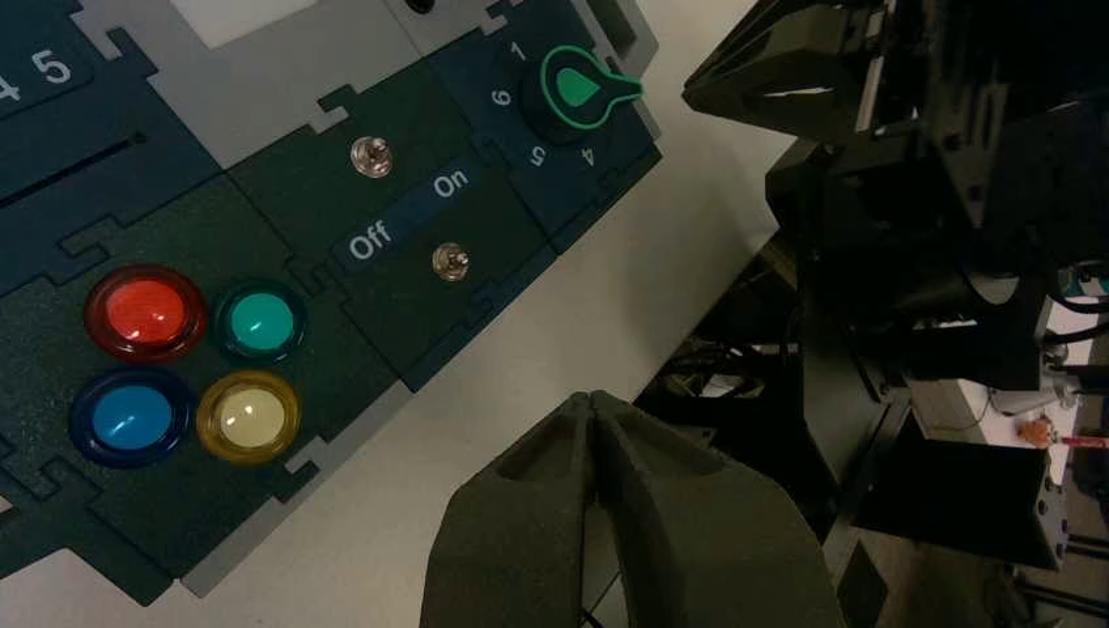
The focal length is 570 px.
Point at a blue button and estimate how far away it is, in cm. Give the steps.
Position in the image: (132, 412)
Endpoints: (132, 385), (132, 450)
Size in the image = 450 - 385 = 65 px
Actual size: about 2.0 cm
Distance from the camera = focal length * actual size / size in the image = 570 * 2.0 / 65 = 17.5 cm
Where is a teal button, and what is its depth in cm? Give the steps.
Position in the image: (263, 321)
Endpoints: (263, 293), (263, 351)
Size in the image = 351 - 293 = 58 px
Actual size: about 2.0 cm
Distance from the camera = focal length * actual size / size in the image = 570 * 2.0 / 58 = 19.7 cm
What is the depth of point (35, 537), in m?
0.17
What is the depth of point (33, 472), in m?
0.17
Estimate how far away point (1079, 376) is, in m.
0.92
